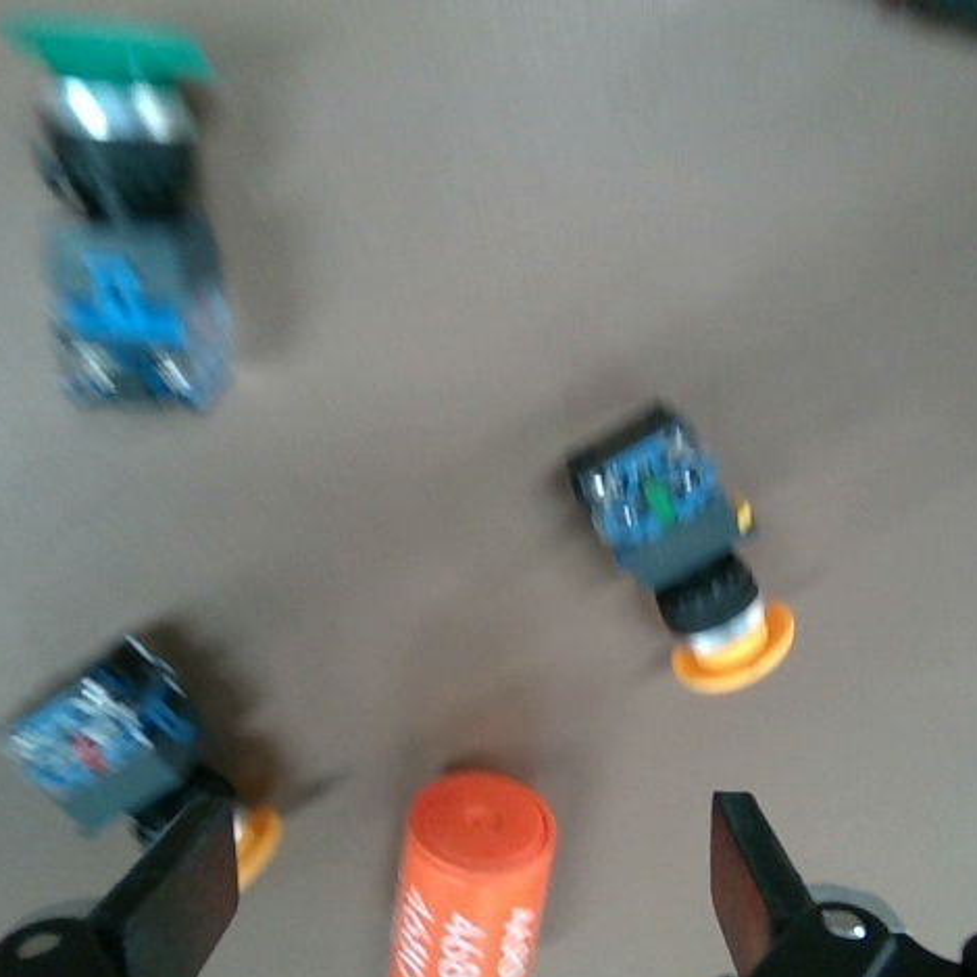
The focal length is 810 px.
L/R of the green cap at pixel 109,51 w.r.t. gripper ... left
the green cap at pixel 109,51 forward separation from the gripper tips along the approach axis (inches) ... 0.5
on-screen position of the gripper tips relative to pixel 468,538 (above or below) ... below
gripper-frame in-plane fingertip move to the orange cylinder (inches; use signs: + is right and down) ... -0.2, 1.8
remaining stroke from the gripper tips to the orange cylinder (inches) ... 2.9
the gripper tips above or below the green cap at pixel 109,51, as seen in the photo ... below
